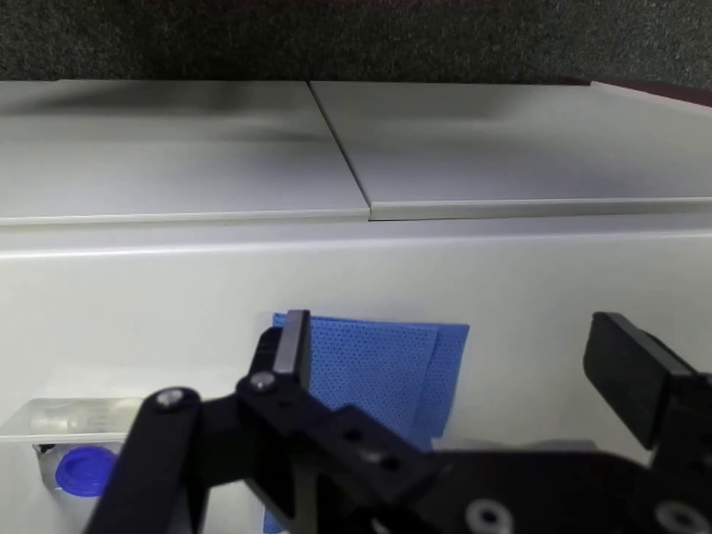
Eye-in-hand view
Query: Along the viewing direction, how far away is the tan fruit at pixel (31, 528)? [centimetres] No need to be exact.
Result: tan fruit not found
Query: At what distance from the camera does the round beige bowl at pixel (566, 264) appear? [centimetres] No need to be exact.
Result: no round beige bowl visible
